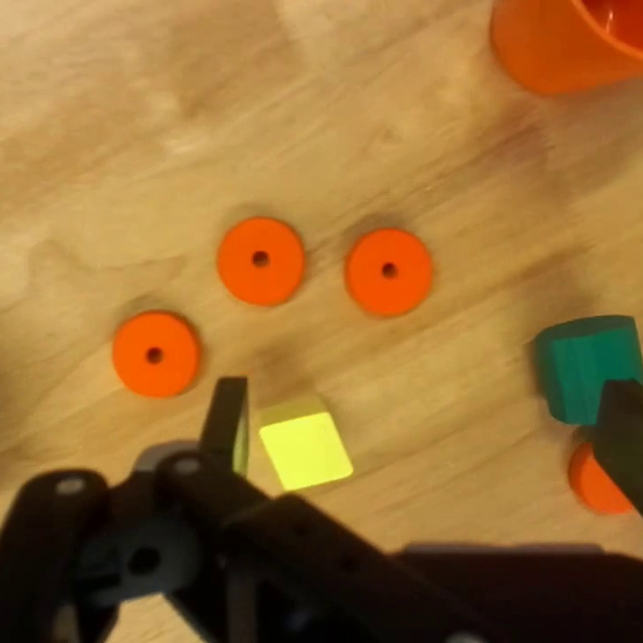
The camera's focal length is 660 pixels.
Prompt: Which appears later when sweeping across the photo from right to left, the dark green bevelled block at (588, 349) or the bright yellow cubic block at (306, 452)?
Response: the bright yellow cubic block

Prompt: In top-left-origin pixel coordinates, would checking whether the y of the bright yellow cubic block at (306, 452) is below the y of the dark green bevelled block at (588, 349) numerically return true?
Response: no

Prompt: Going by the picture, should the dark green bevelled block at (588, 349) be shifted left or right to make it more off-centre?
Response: right

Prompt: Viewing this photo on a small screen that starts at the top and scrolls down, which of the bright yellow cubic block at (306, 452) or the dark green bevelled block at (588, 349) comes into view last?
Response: the bright yellow cubic block

